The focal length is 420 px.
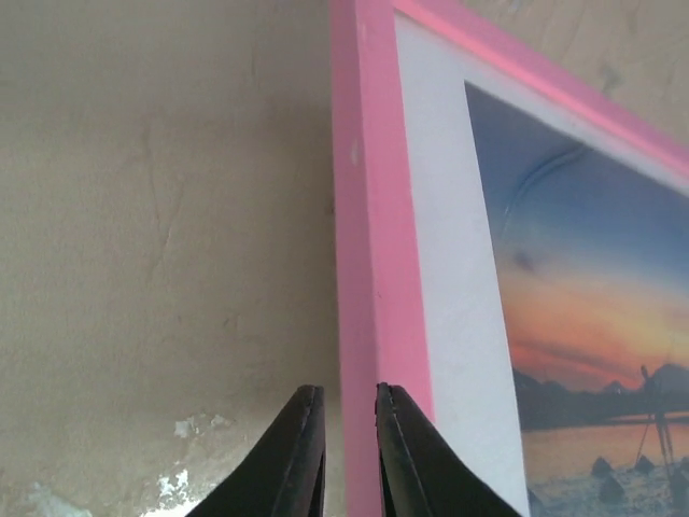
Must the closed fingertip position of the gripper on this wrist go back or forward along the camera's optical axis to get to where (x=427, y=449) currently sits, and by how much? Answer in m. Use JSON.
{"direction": "back", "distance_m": 0.033}

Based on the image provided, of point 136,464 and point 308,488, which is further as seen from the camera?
point 136,464

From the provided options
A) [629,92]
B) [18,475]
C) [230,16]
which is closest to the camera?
[18,475]

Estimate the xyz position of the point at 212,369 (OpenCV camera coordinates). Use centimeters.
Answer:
(-7.6, 6.3, 23.8)

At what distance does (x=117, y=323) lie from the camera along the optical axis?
8.71 inches

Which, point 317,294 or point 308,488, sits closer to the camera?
point 308,488

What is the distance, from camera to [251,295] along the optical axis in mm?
247

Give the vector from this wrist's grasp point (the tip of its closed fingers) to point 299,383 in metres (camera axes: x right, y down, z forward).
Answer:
(-0.030, 0.042, 0.161)

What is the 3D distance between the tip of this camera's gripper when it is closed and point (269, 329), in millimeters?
162

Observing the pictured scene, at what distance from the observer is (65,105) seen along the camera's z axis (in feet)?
0.704

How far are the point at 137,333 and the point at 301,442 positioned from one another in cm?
19.0

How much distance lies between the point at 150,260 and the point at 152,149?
6.1 centimetres

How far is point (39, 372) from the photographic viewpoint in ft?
0.683

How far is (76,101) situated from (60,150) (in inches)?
1.06

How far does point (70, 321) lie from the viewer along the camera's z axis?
0.214 m

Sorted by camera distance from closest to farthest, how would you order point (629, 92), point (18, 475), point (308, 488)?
point (308, 488) < point (18, 475) < point (629, 92)

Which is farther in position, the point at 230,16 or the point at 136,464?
the point at 230,16

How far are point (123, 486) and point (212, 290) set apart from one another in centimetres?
11.3

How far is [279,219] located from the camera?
0.254 m

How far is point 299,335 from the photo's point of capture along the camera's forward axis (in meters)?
0.257

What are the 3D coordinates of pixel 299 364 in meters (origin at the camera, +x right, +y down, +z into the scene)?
(-0.028, 0.064, 0.257)

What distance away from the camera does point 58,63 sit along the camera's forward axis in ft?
0.702

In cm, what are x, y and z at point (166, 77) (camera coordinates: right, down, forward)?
(-10.0, -10.2, 23.2)

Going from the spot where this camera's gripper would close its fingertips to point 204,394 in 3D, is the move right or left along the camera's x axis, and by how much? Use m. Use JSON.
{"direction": "left", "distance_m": 0.081}

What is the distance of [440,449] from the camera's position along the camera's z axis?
0.063 meters

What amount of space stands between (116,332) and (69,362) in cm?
2.6

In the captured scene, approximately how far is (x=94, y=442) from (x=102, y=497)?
1.16 inches
